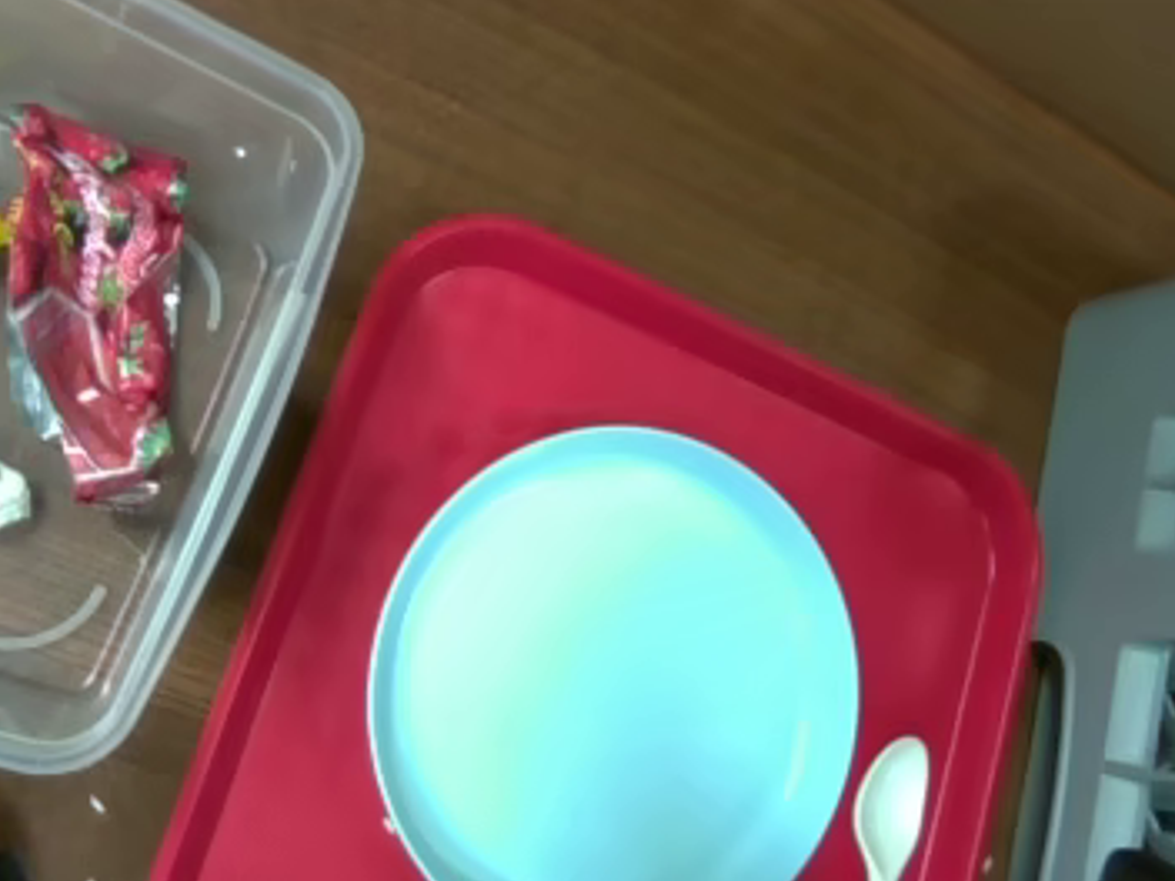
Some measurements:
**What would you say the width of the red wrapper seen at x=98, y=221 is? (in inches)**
Approx. 1.8 in.

